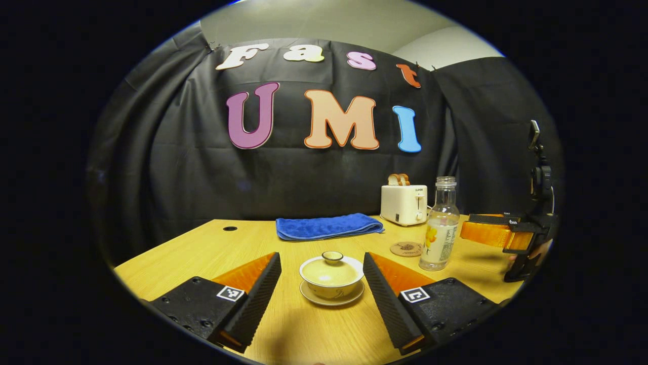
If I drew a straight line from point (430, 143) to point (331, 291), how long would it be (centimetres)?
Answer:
83.9 centimetres
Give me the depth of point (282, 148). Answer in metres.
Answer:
0.634 metres
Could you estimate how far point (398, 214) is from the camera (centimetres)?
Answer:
51.7 centimetres
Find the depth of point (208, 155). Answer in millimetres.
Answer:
561 millimetres
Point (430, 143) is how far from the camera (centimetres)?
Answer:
67.3 centimetres
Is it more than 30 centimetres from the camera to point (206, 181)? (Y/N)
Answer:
Y
